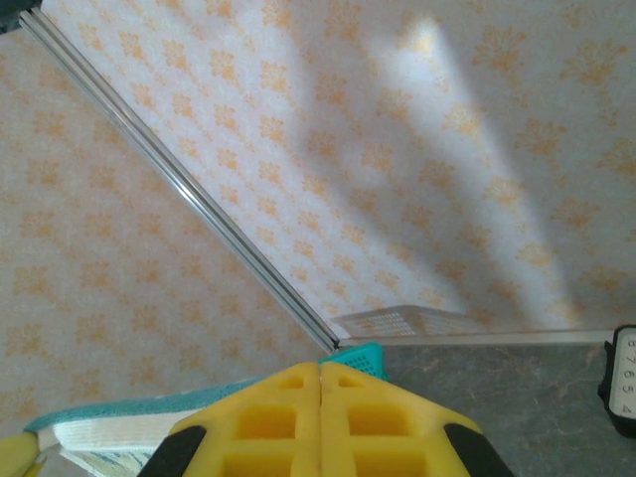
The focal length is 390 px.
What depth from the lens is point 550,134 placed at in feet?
1.528

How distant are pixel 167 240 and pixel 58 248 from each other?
0.194 meters

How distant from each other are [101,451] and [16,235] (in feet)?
1.944

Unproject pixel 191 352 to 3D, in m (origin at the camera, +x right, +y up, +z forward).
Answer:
(-0.266, -0.238, 0.786)

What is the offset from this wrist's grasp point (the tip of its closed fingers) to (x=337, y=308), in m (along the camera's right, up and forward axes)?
(0.037, -0.143, 0.850)

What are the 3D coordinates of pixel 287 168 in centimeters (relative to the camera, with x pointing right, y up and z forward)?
(-6.2, 12.0, 70.1)

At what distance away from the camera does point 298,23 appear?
51.3 centimetres

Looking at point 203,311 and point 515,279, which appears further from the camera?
point 203,311

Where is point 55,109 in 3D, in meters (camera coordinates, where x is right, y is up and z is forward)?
(-0.490, 0.230, 0.706)

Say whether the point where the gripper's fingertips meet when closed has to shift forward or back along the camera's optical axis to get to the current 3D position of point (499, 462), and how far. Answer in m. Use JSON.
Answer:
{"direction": "back", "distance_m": 0.038}

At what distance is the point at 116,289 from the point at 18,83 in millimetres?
398

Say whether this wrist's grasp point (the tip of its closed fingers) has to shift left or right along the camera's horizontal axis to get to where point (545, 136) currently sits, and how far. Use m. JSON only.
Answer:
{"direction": "right", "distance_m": 0.272}

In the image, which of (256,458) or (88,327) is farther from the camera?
(88,327)

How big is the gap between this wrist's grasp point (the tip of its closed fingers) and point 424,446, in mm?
38

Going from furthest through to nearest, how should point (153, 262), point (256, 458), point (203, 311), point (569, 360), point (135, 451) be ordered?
point (203, 311)
point (153, 262)
point (569, 360)
point (135, 451)
point (256, 458)

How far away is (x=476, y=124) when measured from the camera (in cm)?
49.8

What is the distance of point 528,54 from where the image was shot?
0.421m

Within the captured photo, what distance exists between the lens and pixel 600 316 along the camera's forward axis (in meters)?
0.608

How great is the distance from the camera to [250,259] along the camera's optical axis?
90.9cm

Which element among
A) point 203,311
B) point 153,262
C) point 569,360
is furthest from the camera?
point 203,311

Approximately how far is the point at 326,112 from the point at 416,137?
141 millimetres

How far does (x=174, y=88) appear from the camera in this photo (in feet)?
2.272

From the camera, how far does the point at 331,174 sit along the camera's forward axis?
2.177ft

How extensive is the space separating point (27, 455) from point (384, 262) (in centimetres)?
61.0

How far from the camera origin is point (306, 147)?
0.649 metres

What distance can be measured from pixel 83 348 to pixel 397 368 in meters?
0.590

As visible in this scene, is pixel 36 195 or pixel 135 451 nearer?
pixel 135 451
